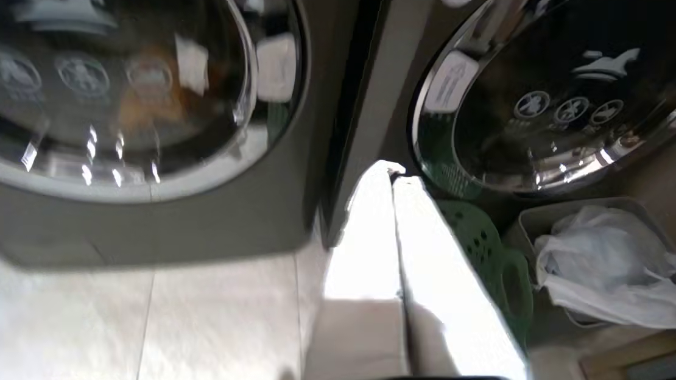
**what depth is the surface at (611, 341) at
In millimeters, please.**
Roughly 973 mm from the viewpoint.

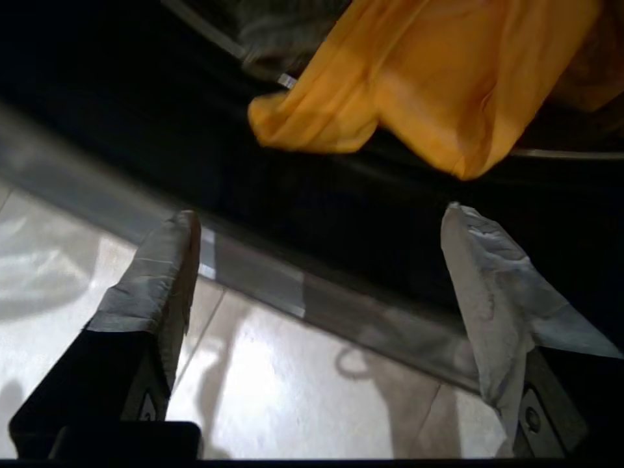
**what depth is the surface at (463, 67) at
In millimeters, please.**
Roughly 208 mm from the viewpoint.

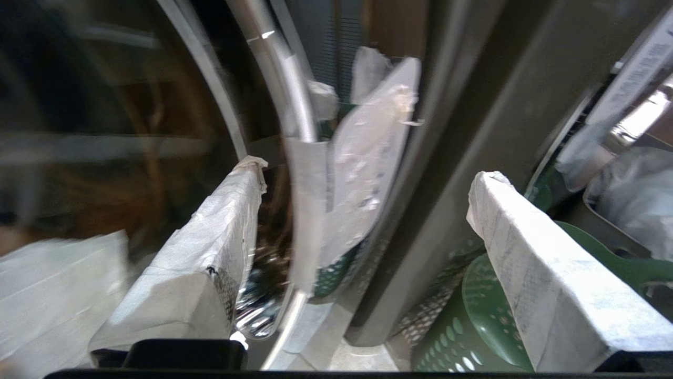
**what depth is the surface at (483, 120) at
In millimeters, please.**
Roughly 235 mm from the viewpoint.

